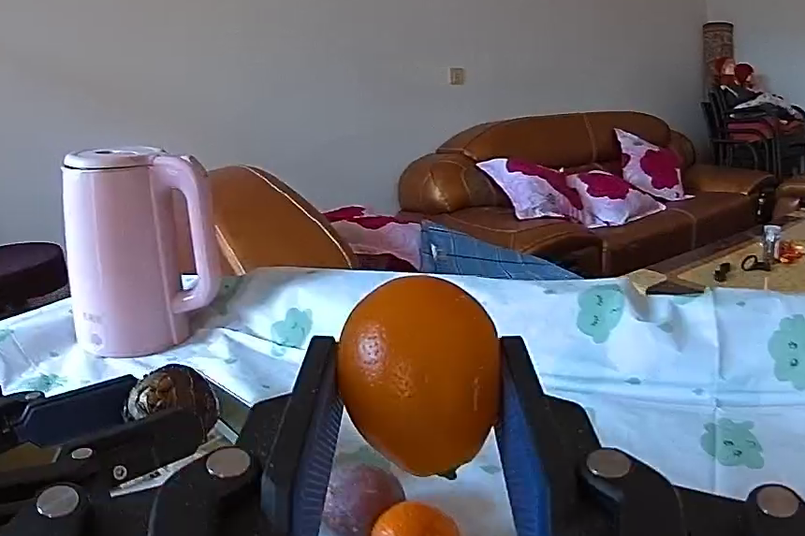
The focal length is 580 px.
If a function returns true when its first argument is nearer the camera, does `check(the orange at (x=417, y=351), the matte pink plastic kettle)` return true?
yes
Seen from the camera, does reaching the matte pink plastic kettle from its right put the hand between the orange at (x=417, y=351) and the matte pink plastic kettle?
yes
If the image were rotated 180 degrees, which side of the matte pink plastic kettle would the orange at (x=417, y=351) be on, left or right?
left
